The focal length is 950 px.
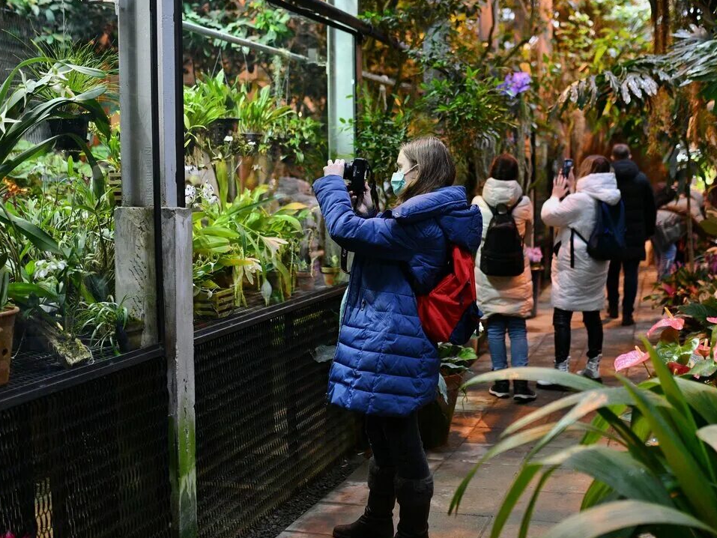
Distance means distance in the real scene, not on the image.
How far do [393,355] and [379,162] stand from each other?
2143 millimetres

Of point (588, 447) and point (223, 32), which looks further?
point (223, 32)

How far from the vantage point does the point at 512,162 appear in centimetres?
609

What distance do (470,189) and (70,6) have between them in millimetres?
4793

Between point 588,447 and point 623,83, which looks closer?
point 588,447

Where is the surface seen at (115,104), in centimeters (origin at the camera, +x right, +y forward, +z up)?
(-84, 333, 57)

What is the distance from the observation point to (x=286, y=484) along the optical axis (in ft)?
14.2

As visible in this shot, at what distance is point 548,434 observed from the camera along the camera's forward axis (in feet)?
6.29

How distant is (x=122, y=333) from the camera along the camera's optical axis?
3274 mm

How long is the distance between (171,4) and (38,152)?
0.77 meters

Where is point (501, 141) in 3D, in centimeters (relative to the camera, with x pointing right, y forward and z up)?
(115, 761, 102)

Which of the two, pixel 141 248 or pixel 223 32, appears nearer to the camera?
pixel 141 248

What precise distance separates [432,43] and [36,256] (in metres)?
3.84

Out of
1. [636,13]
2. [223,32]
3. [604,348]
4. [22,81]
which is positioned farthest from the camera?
[636,13]

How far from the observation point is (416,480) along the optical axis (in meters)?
3.59

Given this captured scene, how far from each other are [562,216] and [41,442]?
4.61m

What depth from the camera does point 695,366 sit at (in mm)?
3370

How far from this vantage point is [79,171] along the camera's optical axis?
3.32 metres

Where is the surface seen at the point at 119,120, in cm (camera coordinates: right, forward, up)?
(-84, 338, 52)

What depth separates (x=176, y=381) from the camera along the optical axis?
3373 millimetres

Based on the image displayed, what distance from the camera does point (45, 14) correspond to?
3167 mm

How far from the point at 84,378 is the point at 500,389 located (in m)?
3.88

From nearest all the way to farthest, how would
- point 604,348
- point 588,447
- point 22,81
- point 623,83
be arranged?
1. point 588,447
2. point 22,81
3. point 623,83
4. point 604,348
